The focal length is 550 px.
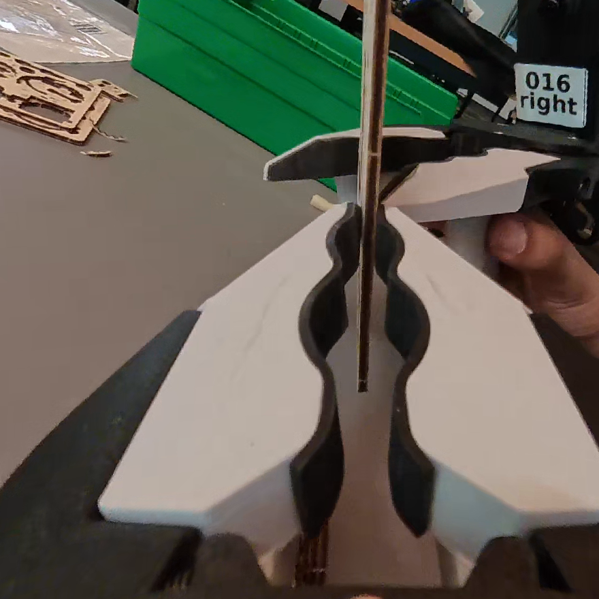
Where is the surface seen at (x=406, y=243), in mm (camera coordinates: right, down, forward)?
(23, -12, 112)

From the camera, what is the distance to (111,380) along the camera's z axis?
8.8 cm

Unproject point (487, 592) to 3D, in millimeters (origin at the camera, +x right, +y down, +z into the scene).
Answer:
(19, 29, 55)

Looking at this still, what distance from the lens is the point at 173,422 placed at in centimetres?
7.9

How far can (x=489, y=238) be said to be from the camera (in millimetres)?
209

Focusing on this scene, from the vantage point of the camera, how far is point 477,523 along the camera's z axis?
0.222 feet

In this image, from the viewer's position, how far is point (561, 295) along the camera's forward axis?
0.25 metres

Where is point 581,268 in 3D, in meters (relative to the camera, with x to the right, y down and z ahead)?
(0.133, -0.015, 0.238)

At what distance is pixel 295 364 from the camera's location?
0.282 feet

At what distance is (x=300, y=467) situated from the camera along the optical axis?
0.234 feet

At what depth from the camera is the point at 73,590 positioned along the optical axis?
6.3 cm

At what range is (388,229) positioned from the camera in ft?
0.39
